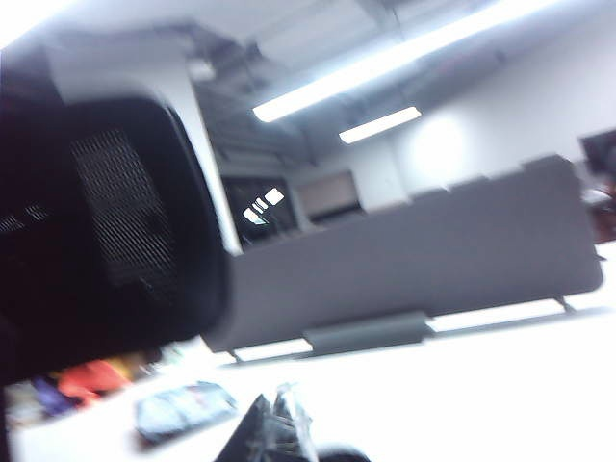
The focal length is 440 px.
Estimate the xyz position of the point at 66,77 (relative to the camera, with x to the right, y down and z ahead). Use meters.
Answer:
(-2.270, -1.400, 4.046)

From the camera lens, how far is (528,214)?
3.531 feet

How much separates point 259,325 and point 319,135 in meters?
6.199

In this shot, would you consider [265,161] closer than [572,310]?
No

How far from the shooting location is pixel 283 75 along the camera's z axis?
19.149 ft

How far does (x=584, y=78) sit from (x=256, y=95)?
4102 mm

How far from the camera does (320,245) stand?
1281mm

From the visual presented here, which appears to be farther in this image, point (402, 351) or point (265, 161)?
point (265, 161)

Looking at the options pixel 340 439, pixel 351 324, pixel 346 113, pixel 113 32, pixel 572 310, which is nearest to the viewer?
pixel 340 439

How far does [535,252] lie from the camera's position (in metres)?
1.082

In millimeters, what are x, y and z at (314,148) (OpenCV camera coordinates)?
(10, -1366, 7378)

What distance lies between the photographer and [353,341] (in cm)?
123.7

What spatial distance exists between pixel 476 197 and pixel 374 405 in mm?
584

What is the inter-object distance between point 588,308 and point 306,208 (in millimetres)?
6294

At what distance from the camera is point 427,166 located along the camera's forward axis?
647.2cm

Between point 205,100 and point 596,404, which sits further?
point 205,100

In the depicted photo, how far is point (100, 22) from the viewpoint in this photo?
4.015 m

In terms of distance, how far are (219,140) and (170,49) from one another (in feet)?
6.615

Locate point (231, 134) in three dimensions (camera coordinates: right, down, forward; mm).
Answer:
(-1290, -1497, 6876)

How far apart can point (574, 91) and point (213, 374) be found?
533.0cm

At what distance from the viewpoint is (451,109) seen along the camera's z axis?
6186mm

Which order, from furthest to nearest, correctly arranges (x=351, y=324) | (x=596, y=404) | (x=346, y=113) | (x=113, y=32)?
(x=346, y=113) → (x=113, y=32) → (x=351, y=324) → (x=596, y=404)

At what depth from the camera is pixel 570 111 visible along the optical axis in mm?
5066
